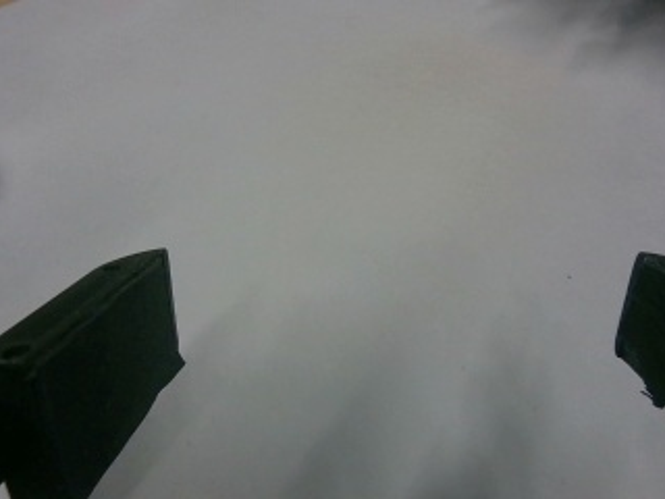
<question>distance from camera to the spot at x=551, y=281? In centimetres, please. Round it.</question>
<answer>I'd say 17 cm.</answer>
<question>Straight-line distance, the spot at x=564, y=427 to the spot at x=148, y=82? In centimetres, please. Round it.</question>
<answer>Roughly 28 cm in a straight line.</answer>
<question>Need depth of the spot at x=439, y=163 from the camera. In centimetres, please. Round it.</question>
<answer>Close to 22 cm.</answer>
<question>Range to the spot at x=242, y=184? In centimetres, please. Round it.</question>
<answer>Looks like 21 cm.</answer>
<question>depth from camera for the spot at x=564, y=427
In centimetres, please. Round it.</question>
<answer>The depth is 14 cm.</answer>
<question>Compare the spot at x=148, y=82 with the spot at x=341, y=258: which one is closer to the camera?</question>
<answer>It's the spot at x=341, y=258.</answer>
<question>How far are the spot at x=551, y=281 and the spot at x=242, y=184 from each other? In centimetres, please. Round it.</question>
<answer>Looks like 14 cm.</answer>
